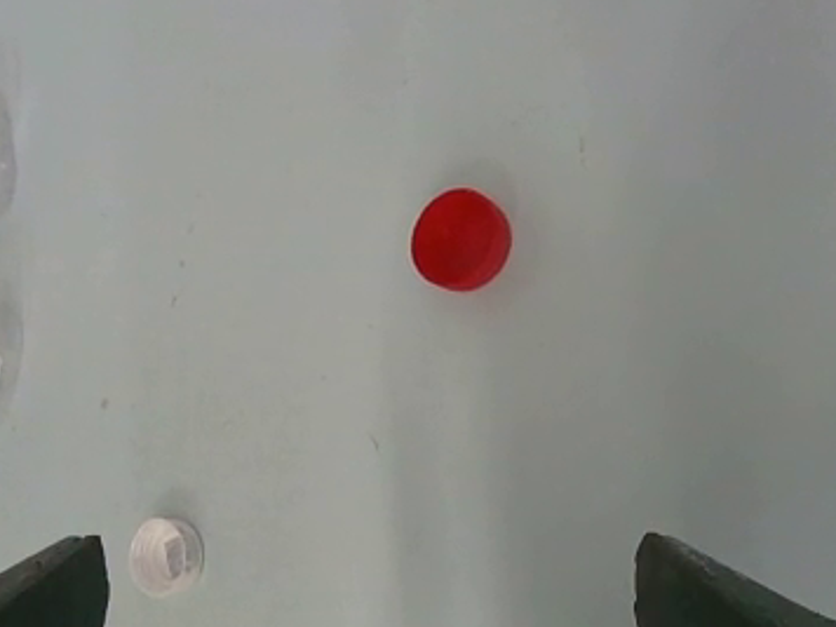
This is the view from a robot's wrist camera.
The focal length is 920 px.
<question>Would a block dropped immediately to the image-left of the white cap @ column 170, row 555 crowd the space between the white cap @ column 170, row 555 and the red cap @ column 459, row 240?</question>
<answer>No.</answer>
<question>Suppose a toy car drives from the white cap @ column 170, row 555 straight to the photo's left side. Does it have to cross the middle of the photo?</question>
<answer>No.</answer>
